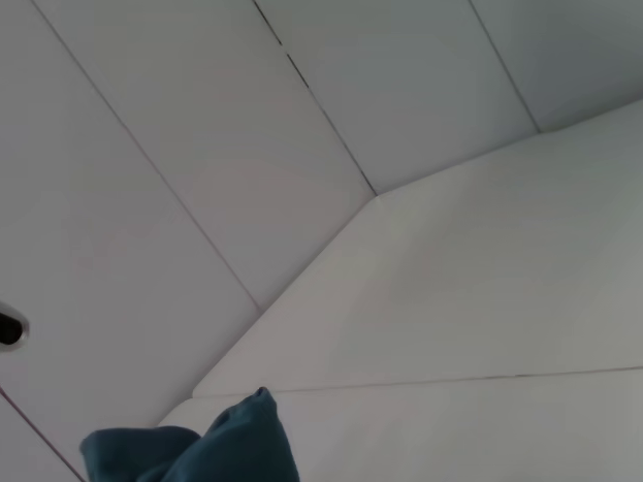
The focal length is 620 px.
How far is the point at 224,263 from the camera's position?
1057mm

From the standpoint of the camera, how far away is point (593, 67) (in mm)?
884

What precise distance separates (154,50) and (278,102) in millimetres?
243

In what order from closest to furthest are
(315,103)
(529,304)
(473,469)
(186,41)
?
1. (473,469)
2. (529,304)
3. (186,41)
4. (315,103)

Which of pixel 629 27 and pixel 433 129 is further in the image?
pixel 433 129

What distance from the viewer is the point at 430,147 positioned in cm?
112.9

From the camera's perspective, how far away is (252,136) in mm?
1121

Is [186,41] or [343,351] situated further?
[186,41]

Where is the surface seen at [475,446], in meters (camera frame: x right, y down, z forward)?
(0.116, 0.155, 0.472)

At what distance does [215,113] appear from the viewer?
3.536 ft

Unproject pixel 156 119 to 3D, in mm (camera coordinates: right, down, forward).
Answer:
(-263, -194, 1008)

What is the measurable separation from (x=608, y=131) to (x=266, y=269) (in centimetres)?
58.5

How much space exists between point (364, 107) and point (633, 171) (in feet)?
1.833

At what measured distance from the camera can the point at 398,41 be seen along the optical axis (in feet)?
3.419

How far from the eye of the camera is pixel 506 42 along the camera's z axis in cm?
93.8

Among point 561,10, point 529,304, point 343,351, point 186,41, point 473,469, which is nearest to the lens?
point 473,469

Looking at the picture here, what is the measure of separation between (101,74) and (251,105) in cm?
26.6

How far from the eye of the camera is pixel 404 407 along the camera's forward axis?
574mm

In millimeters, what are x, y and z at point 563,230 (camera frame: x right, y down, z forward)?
(264, -11, 684)

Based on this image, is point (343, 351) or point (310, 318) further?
point (310, 318)

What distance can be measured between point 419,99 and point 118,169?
51.3 centimetres

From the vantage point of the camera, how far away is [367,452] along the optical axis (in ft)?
1.793

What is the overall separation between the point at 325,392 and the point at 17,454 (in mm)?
431
